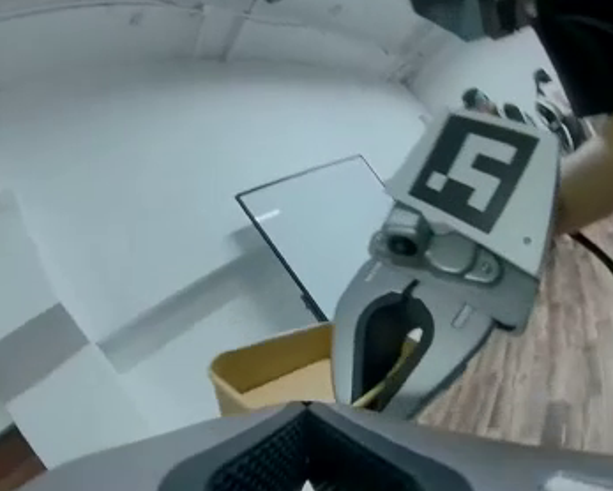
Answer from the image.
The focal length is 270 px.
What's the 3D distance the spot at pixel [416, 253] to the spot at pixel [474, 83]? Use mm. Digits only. 4893
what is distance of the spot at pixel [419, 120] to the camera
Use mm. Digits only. 3848
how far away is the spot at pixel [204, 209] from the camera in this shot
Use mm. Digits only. 1279
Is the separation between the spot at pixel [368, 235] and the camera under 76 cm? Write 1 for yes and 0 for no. 0
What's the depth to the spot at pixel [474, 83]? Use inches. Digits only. 135.9
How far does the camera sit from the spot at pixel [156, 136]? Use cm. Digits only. 131.8
